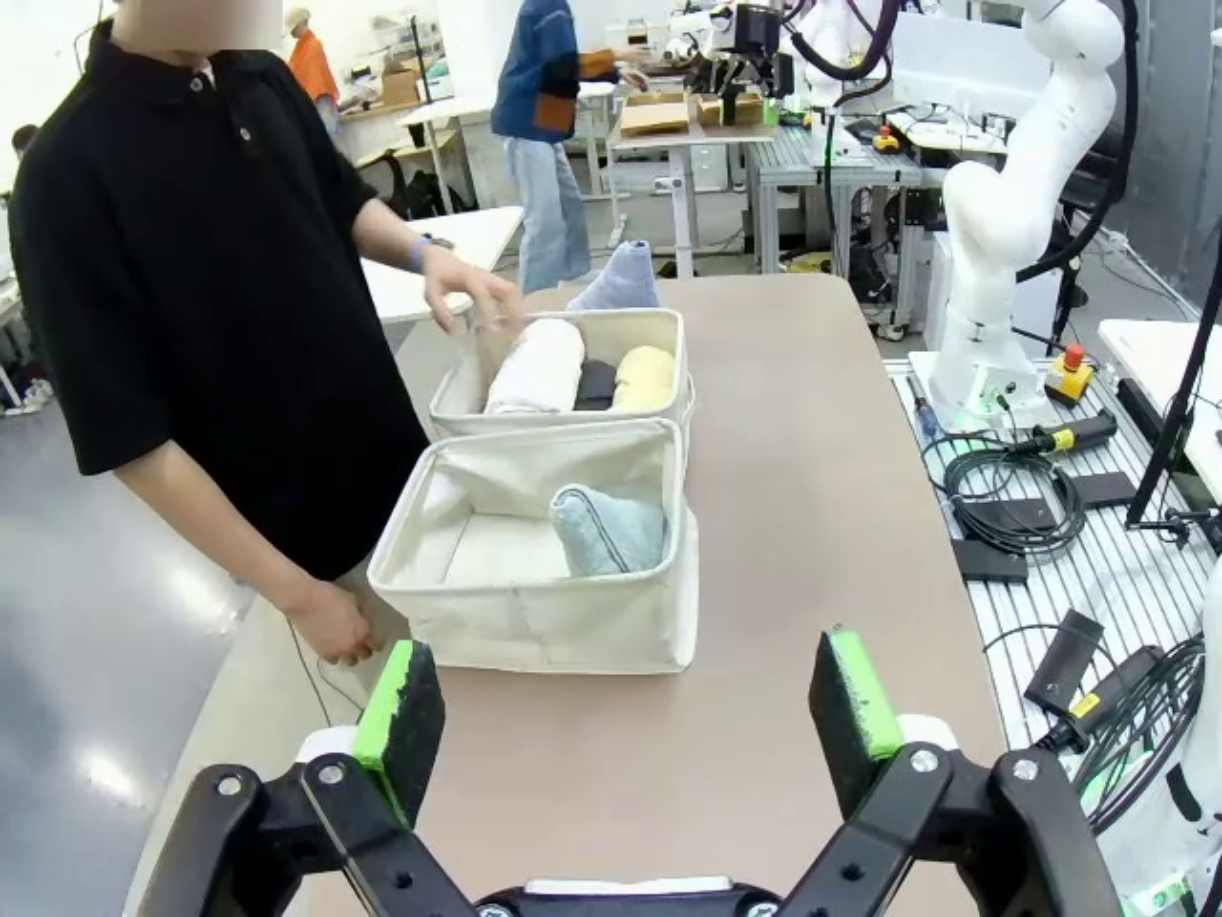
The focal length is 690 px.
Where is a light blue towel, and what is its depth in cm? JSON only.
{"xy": [613, 535], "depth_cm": 55.5}
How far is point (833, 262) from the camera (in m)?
2.382
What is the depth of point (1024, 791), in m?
0.082
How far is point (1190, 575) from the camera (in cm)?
73.6
